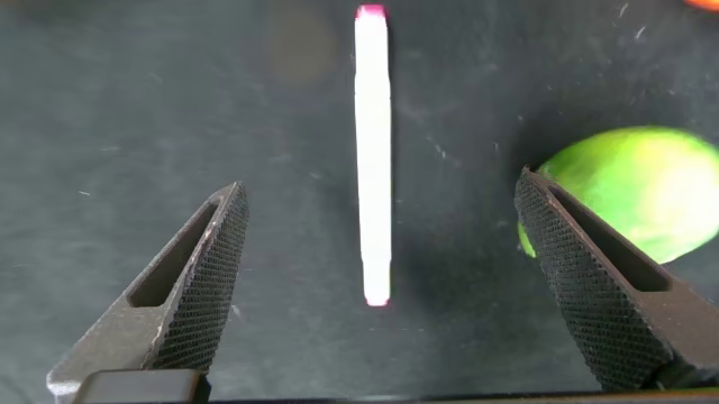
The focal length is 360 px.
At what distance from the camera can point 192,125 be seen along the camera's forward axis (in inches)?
7.34

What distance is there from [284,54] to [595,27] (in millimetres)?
143

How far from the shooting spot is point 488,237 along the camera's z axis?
0.660ft

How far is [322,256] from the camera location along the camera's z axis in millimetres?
209

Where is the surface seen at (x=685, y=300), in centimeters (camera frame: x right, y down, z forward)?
(6.4, 1.9, 6.9)

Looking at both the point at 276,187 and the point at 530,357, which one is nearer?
the point at 276,187

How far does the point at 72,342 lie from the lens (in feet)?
0.79

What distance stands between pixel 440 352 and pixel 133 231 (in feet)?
0.65

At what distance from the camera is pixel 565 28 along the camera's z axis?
0.16m

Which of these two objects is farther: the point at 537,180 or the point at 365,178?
the point at 365,178

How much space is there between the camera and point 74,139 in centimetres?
19.2

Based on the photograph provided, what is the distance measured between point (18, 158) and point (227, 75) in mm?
130

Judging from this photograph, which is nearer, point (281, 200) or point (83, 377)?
point (83, 377)

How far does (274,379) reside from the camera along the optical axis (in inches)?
9.53

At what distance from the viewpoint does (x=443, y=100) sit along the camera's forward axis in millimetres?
174

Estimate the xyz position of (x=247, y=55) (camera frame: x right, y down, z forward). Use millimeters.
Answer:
(-50, -70, 174)

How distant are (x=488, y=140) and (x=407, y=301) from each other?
104 mm

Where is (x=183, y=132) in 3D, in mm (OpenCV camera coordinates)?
(-88, -35, 188)

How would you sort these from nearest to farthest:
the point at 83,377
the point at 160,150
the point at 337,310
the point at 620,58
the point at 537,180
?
the point at 83,377, the point at 537,180, the point at 620,58, the point at 160,150, the point at 337,310

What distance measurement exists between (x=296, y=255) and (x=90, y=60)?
5.67 inches

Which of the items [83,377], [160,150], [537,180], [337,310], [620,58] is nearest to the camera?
[83,377]

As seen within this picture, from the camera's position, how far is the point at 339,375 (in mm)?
238

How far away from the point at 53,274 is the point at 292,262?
5.92 inches
